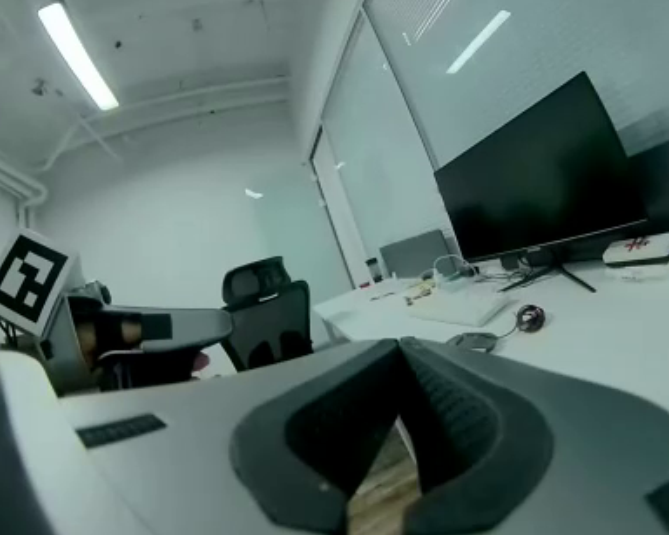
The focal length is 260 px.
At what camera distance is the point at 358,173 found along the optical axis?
194.5 centimetres

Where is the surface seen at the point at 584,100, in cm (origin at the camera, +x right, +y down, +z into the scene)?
(51.8, -33.5, 32.0)

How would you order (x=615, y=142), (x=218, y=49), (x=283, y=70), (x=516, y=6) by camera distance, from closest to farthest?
(x=615, y=142) < (x=516, y=6) < (x=218, y=49) < (x=283, y=70)

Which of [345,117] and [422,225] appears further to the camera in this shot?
[345,117]

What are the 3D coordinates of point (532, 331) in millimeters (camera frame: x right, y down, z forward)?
(384, 148, 440)

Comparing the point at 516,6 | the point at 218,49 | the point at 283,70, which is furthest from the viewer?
the point at 283,70

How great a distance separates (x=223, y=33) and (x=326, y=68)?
1543mm

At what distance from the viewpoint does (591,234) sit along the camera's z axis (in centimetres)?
42.2

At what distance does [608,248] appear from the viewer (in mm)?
412

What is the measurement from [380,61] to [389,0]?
33.7 cm

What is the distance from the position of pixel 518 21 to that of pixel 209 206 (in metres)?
3.438

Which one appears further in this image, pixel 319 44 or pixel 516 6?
pixel 319 44

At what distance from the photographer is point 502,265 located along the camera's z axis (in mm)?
861

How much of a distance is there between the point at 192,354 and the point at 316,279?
3.051 metres

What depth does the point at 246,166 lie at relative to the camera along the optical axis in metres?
3.219

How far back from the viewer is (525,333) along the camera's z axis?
45.1 centimetres

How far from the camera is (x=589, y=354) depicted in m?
0.288

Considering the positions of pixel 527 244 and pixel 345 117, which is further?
pixel 345 117

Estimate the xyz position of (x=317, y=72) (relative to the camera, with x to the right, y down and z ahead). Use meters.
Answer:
(-0.225, -1.730, 1.994)

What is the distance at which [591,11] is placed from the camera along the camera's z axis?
24.6 centimetres

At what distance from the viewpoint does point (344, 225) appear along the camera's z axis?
9.125ft

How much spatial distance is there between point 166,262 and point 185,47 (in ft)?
8.127

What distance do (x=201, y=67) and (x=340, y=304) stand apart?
3239 millimetres
